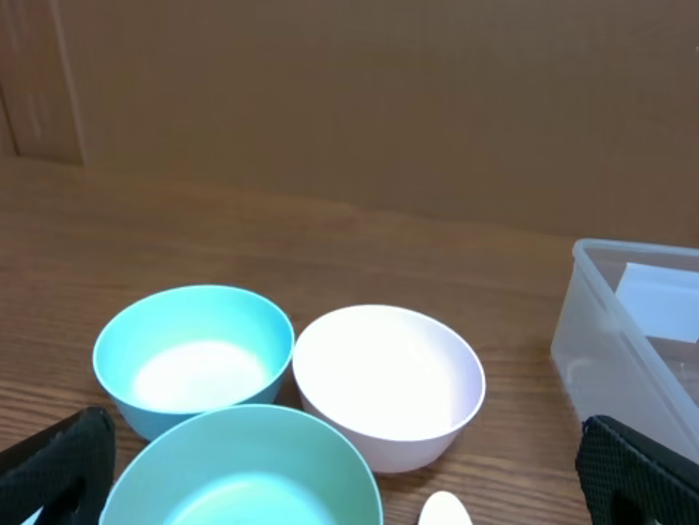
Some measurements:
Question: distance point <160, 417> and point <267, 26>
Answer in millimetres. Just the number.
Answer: 446

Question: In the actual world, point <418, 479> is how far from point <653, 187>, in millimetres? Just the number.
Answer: 483

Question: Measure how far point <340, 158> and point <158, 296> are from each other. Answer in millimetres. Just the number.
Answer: 326

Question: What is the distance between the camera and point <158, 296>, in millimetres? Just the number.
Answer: 334

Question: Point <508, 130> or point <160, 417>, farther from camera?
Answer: point <508, 130>

